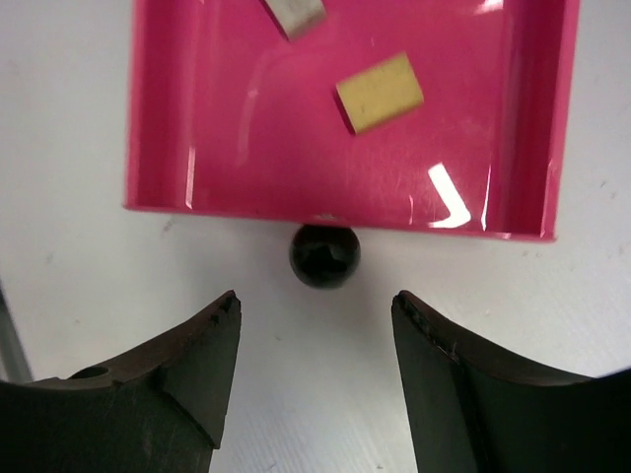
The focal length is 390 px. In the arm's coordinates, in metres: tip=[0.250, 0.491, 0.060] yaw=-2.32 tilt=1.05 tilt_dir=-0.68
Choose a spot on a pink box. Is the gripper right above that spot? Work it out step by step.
Pink box: at (240, 133)
Going straight down, the gripper lands at: (332, 306)
Error right in the image ≈ -0.034 m
Error up in the image ≈ 0.075 m
Image right, in the arm's axes = (cos(yaw), sin(yaw)) = (cos(-2.32), sin(-2.32)) = (-0.681, -0.732)
Image up, in the arm's axes = (-sin(yaw), cos(yaw)) = (0.732, -0.681)
Move = error right · image right + error up · image up = -0.034 · (-0.681, -0.732) + 0.075 · (0.732, -0.681) = (0.078, -0.026) m
Goal = tip + move = (0.250, 0.491) + (0.078, -0.026) = (0.328, 0.465) m
Length of the move = √(0.078² + (-0.026)²) = 0.082 m
Lined up (within 0.02 m)? 0.082 ≥ 0.02, so no
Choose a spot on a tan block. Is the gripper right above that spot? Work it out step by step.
Tan block: at (382, 93)
Going straight down, the gripper lands at: (332, 306)
Error right in the image ≈ 0.029 m
Error up in the image ≈ 0.086 m
Image right, in the arm's axes = (cos(yaw), sin(yaw)) = (cos(-2.32), sin(-2.32)) = (-0.681, -0.732)
Image up, in the arm's axes = (-sin(yaw), cos(yaw)) = (0.732, -0.681)
Move = error right · image right + error up · image up = 0.029 · (-0.681, -0.732) + 0.086 · (0.732, -0.681) = (0.043, -0.080) m
Goal = tip + move = (0.250, 0.491) + (0.043, -0.080) = (0.293, 0.411) m
Length of the move = √(0.043² + (-0.080)²) = 0.091 m
Lined up (within 0.02 m)? 0.091 ≥ 0.02, so no
